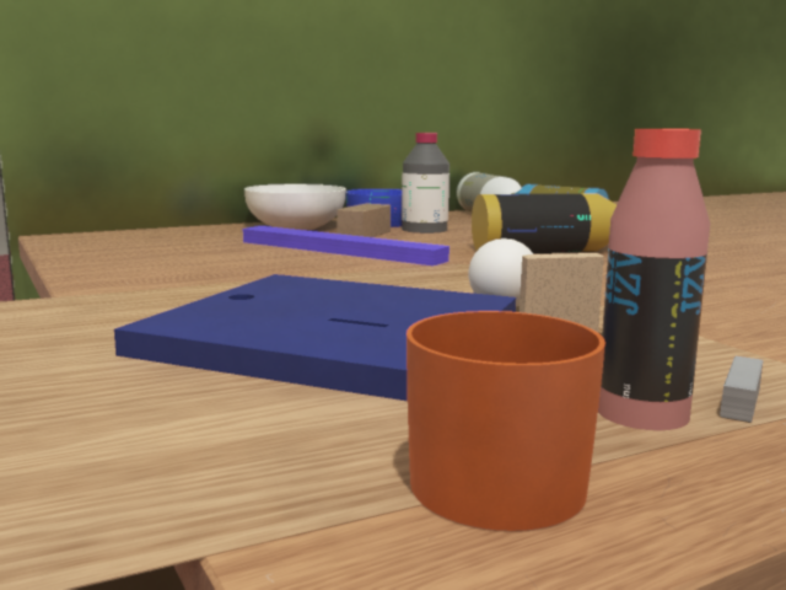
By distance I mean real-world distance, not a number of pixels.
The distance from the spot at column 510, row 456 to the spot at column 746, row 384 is 18cm.
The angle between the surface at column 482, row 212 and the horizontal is 89 degrees.
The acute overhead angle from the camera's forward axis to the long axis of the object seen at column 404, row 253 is 58 degrees.
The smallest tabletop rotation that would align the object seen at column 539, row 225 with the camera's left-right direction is 10 degrees.
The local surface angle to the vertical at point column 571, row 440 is 2 degrees.
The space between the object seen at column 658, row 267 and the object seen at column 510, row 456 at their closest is 6cm.
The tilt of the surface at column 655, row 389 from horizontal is 90 degrees.
